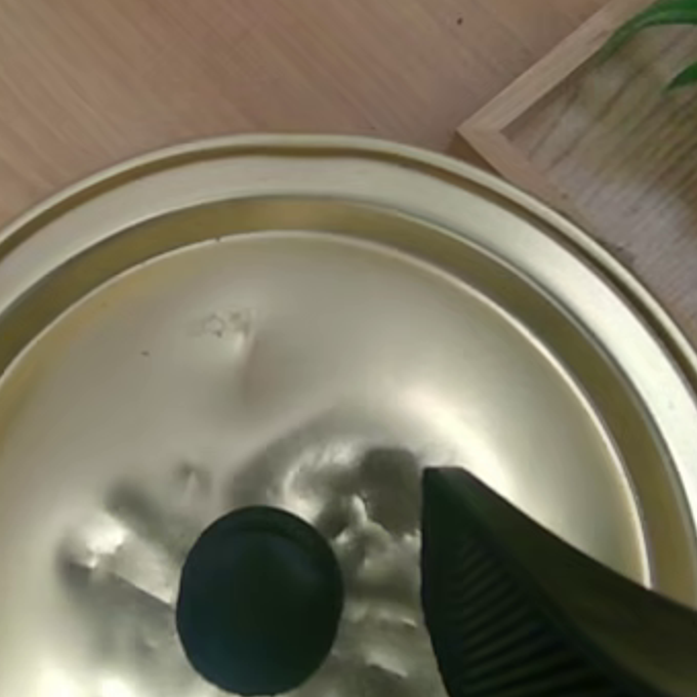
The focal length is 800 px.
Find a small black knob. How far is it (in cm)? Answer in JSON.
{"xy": [259, 605], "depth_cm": 11.4}
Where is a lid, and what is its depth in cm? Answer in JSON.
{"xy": [277, 322], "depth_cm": 15.3}
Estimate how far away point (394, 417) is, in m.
0.15
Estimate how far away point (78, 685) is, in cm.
13.9
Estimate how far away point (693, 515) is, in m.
0.14
